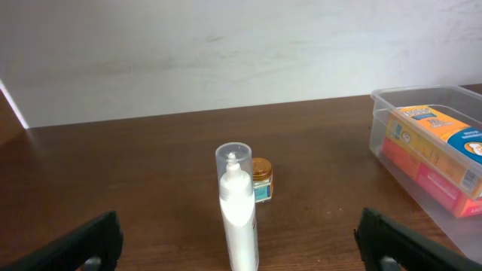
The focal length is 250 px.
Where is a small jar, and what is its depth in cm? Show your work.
Pixel: (261, 165)
Edges: (261, 158), (264, 201)
Apparent size = √((264 − 261)² + (201 − 158)²) = 43 px
Actual size ≈ 5.9 cm
Depth = focal length × actual size / apparent size = 250 × 5.9 / 43 = 34.3 cm
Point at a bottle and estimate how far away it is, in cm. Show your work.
Pixel: (233, 153)
Edges: (221, 208), (255, 206)
Apparent size = √((255 − 221)² + (208 − 206)²) = 34 px
Actual size ≈ 2.8 cm
Depth = focal length × actual size / apparent size = 250 × 2.8 / 34 = 20.6 cm
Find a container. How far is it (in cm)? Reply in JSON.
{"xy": [434, 165], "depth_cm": 27.6}
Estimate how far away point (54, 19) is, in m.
0.519
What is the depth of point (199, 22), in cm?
53.4
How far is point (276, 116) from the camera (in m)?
0.566
